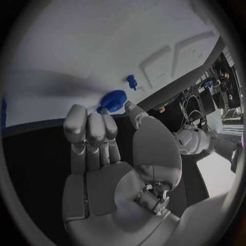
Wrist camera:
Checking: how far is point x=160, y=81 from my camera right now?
14.8 centimeters
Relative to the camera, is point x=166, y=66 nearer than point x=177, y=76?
Yes
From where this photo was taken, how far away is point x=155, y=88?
19.1 centimeters
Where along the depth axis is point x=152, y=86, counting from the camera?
16.6 centimeters
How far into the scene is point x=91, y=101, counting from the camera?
12.5 centimeters
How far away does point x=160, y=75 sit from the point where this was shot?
12.1 centimeters
